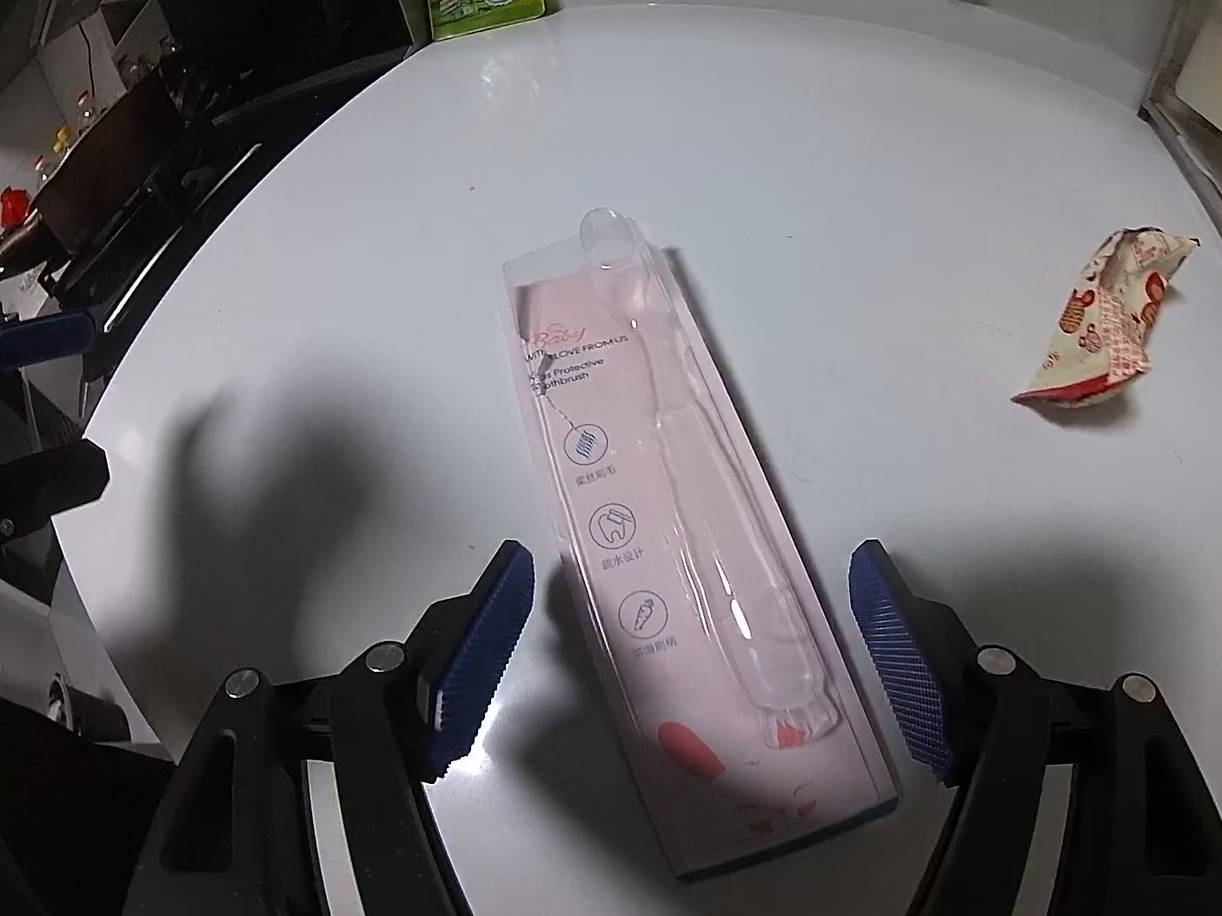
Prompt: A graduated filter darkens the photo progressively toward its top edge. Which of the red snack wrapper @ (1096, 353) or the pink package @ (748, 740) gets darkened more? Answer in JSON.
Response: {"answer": "the red snack wrapper"}

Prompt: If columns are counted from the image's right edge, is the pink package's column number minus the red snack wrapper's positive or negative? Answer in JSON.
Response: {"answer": "positive"}

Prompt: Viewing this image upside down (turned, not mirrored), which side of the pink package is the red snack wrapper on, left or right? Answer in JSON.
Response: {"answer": "left"}

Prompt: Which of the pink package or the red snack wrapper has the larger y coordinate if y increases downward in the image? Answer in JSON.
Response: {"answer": "the pink package"}

